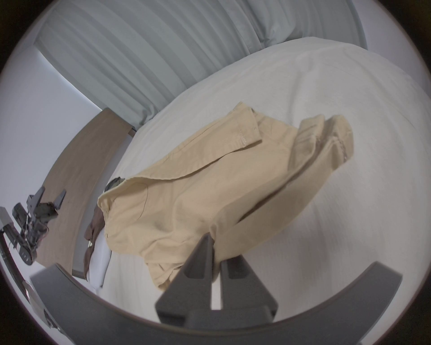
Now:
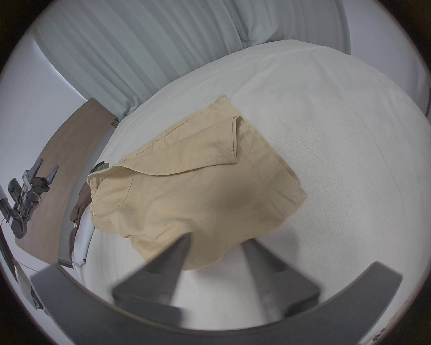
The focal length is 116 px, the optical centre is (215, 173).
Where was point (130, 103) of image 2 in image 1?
[146, 112]
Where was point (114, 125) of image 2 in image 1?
[131, 134]
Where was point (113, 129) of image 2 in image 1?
[130, 139]
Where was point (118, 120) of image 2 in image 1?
[134, 130]
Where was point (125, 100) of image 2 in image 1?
[141, 109]
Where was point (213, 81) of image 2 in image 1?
[244, 83]
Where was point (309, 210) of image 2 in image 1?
moved
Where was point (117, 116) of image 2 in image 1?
[134, 125]
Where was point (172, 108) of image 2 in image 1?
[198, 117]
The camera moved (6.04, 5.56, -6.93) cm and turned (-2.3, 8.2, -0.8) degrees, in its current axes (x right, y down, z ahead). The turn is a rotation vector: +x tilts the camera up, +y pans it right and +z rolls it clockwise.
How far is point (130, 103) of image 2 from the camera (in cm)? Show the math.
Match in image 1: (146, 112)
Lens distortion: too large to triangulate
Depth: about 95.1 cm
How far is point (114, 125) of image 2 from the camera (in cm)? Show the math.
Match in image 1: (131, 134)
Lens distortion: too large to triangulate
Depth: about 100.0 cm
